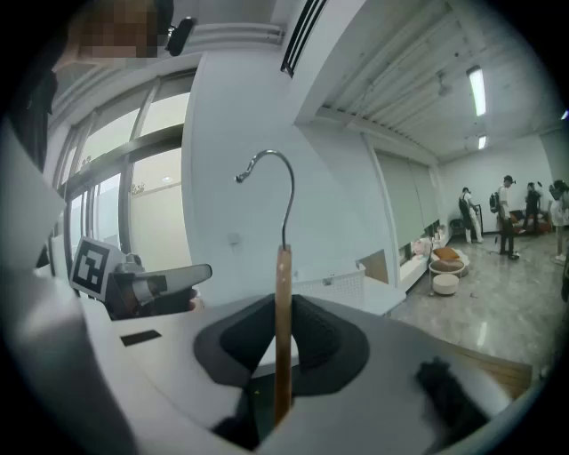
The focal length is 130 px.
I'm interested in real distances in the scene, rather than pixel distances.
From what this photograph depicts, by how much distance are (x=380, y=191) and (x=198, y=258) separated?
90.14 inches

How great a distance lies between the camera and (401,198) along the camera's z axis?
2.133m

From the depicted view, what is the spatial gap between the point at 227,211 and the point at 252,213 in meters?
0.213

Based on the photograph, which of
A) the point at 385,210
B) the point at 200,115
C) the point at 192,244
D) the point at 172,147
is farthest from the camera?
the point at 385,210

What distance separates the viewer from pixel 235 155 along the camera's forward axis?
1.092 metres

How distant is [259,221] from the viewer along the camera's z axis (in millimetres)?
1108

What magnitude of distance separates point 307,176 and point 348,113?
1.292m

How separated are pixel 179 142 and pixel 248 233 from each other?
4.943 ft

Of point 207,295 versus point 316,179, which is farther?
point 316,179

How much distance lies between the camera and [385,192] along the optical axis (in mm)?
1634

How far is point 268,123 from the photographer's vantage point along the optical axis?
3.993ft

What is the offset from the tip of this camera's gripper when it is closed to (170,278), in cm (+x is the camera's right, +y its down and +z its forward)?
(-14.5, 1.3, 2.9)

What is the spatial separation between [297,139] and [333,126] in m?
0.691

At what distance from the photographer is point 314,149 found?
134.9cm

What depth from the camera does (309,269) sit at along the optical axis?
830 millimetres

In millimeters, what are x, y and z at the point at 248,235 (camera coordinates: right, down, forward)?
(-317, 60, 1071)

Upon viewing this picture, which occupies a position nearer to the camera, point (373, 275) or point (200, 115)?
point (200, 115)

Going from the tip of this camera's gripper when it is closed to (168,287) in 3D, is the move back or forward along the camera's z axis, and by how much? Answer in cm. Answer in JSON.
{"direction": "forward", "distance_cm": 2.5}

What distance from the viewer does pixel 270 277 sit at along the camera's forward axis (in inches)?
42.89

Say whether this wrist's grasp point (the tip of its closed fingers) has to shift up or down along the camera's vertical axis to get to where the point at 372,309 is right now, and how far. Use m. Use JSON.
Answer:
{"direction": "down", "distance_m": 0.336}

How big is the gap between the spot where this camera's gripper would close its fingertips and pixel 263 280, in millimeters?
1056

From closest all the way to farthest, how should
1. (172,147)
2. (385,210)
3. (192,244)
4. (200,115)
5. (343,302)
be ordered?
(343,302)
(192,244)
(200,115)
(172,147)
(385,210)

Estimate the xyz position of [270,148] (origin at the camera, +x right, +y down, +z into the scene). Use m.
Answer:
(-0.162, -0.775, 1.198)

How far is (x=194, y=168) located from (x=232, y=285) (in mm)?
1052

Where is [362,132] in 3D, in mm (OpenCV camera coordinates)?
(1158, -1468, 1653)

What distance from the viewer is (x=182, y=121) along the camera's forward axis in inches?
42.49

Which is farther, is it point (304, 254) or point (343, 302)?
point (304, 254)
